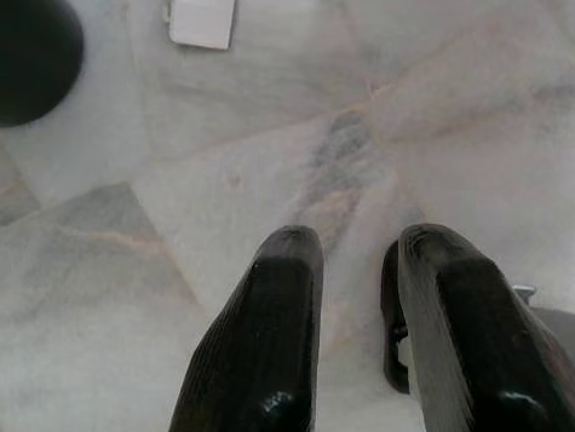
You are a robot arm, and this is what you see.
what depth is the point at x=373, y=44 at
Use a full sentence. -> As far as I can tell, the point at x=373, y=44 is 67.4 centimetres from the camera.
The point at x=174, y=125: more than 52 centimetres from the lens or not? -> yes
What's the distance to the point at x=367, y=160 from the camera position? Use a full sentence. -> From the viewpoint of this photo, the point at x=367, y=160 is 66.1 centimetres away.
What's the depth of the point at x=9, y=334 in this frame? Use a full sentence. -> The point at x=9, y=334 has a depth from the camera of 71.8 centimetres.
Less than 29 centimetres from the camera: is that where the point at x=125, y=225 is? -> no
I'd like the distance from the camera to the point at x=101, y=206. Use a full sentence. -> The z-distance from the camera to the point at x=101, y=206 is 71.1 centimetres.
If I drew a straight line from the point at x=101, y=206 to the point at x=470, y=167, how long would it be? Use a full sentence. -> The vector from the point at x=101, y=206 to the point at x=470, y=167 has a length of 51.5 centimetres.
